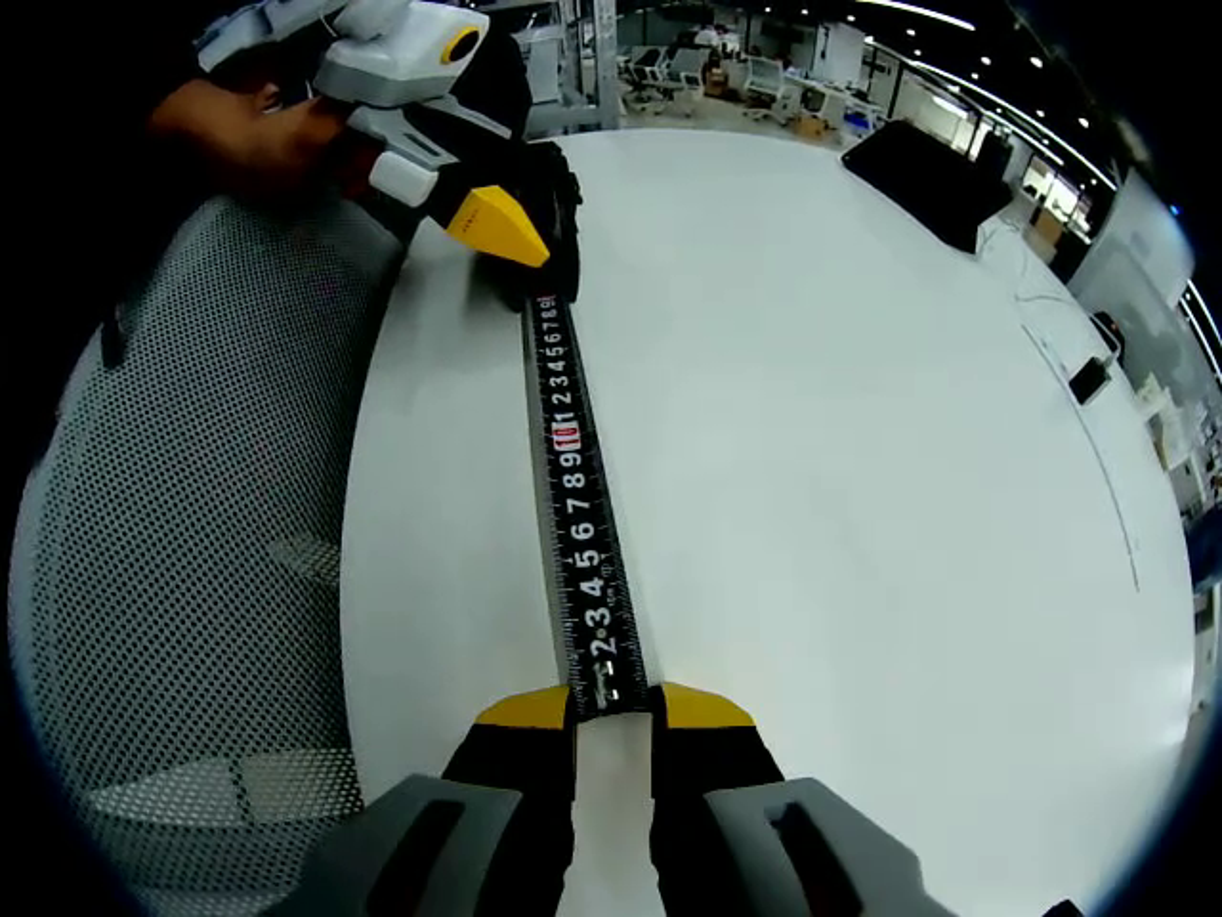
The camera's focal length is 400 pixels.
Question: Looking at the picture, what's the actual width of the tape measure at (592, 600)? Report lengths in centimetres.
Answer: The tape measure at (592, 600): about 2.2 centimetres.

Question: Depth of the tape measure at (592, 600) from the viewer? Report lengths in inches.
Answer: Depth: 4.7 inches.

